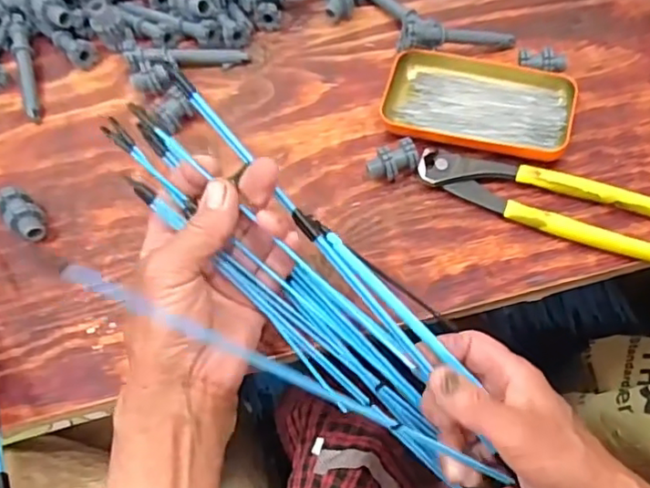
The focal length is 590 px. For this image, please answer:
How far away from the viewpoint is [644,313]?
0.969 m

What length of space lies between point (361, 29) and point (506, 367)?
13.25 inches

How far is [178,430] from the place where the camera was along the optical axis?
328 mm

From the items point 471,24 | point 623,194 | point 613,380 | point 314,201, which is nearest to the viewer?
point 623,194

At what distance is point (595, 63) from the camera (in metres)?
0.494

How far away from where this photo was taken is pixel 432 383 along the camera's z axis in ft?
1.030

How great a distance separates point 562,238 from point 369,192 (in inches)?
5.93

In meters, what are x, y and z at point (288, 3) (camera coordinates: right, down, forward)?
(-0.023, -0.206, 0.579)

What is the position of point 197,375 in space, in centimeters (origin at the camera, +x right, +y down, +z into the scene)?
(-6.7, 7.4, 33.3)

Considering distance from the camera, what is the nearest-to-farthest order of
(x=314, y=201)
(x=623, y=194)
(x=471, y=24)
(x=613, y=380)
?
(x=623, y=194) → (x=314, y=201) → (x=471, y=24) → (x=613, y=380)

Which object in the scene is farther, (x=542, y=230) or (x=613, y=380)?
(x=613, y=380)

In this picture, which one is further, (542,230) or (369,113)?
(369,113)

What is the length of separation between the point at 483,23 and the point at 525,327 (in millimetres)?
570

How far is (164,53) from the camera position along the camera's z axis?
1.797 ft

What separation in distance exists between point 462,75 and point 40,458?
57.9cm

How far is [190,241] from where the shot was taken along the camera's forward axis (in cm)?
33.8

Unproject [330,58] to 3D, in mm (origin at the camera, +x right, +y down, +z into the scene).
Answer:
(12, -151, 538)

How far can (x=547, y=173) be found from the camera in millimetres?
429

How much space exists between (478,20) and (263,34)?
0.187 meters

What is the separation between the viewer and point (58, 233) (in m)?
0.491

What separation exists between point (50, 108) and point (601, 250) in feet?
1.506

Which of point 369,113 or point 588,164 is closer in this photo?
point 588,164

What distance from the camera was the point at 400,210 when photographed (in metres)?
0.449
